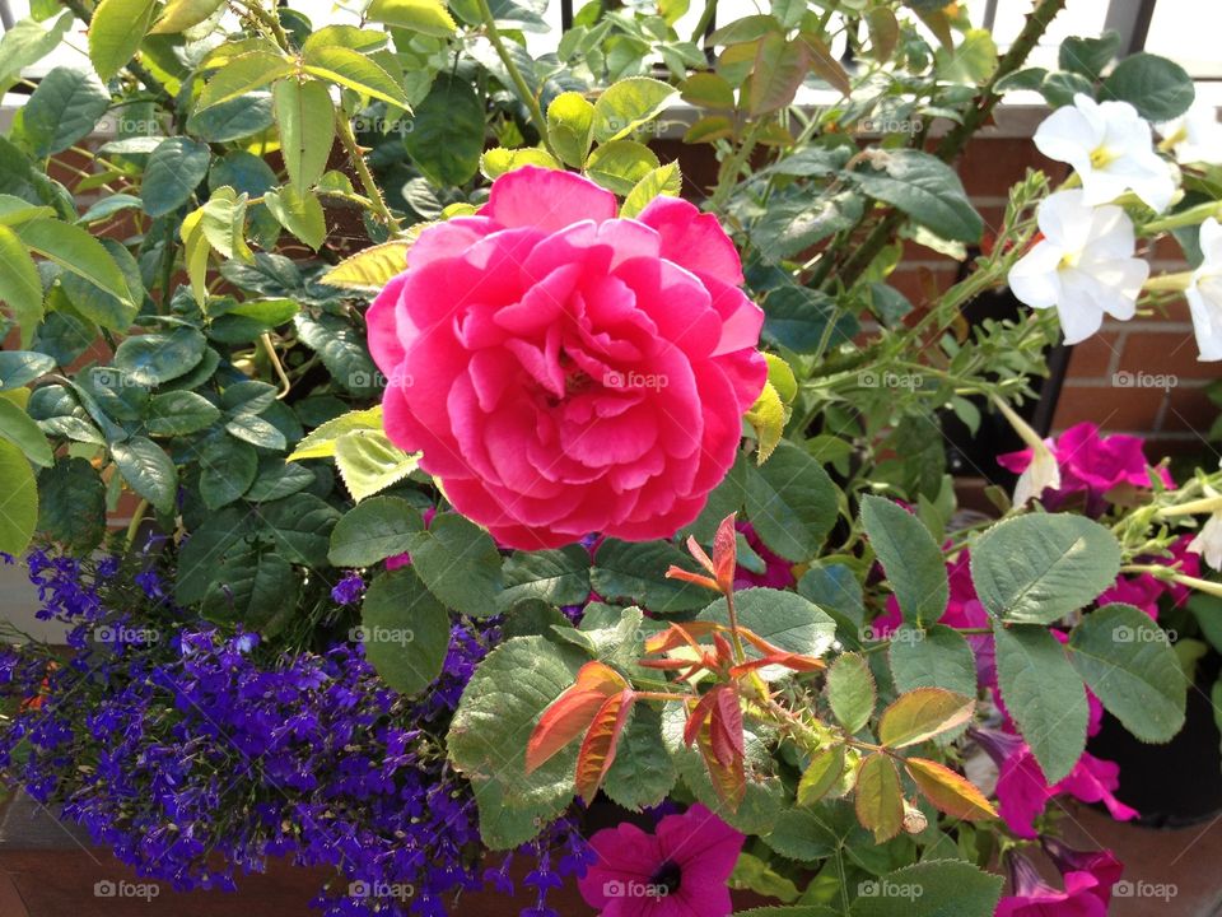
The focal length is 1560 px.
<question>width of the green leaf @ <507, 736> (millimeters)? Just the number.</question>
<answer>38</answer>
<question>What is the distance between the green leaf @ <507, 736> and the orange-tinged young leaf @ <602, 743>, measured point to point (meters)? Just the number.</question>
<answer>0.050</answer>
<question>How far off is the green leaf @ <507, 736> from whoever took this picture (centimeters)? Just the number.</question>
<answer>45.2</answer>
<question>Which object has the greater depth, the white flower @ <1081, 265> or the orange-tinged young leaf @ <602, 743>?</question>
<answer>white flower</answer>
